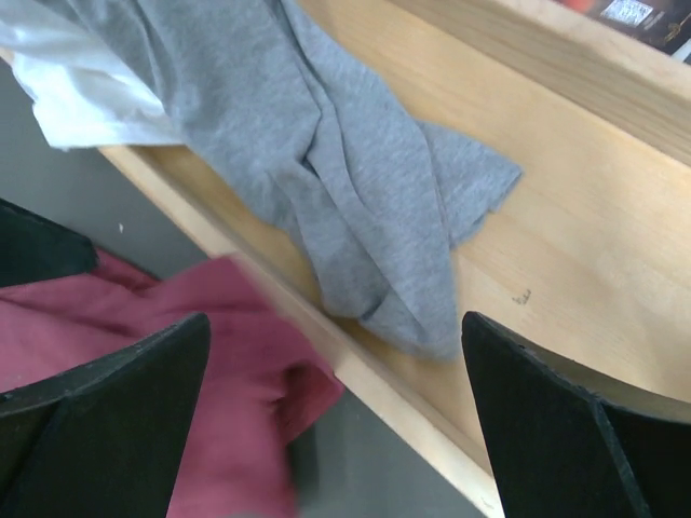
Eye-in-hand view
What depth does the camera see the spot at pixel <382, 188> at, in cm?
The depth is 24.2 cm.
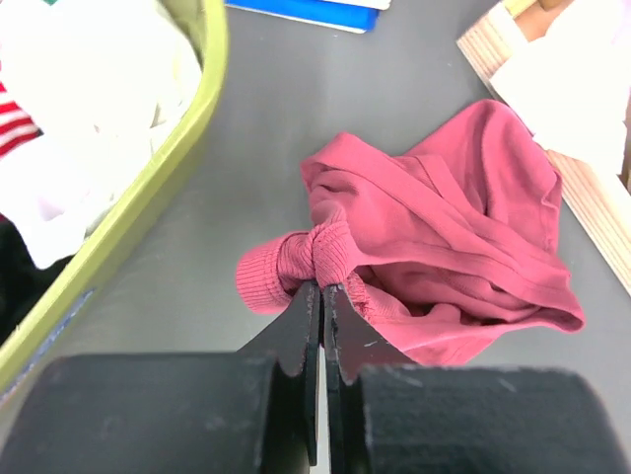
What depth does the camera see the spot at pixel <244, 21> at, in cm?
The depth is 32.3 cm.
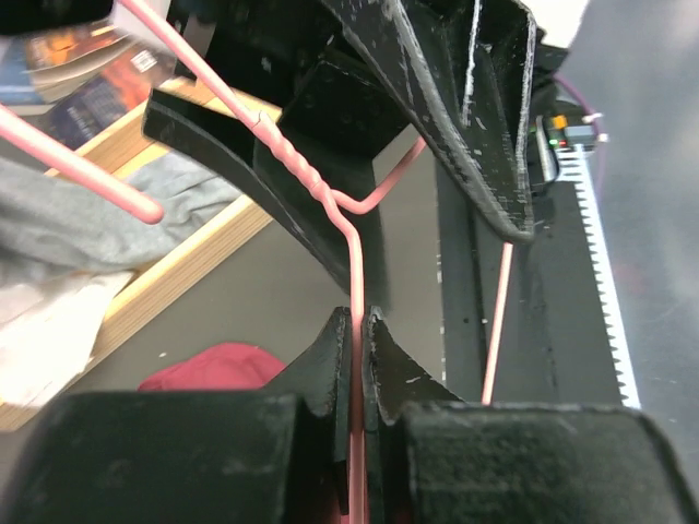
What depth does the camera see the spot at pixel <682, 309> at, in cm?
The depth is 39.9 cm.
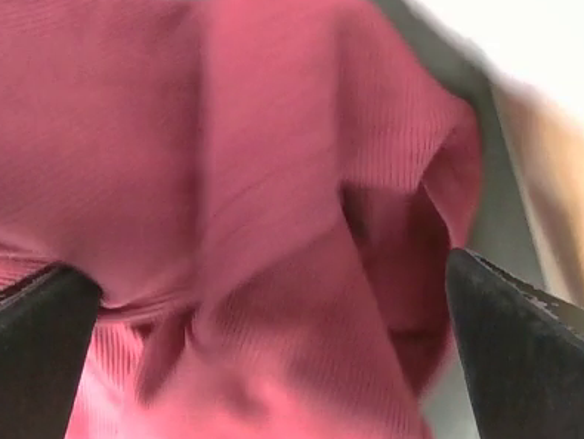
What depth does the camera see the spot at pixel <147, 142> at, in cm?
The depth is 14.4 cm.
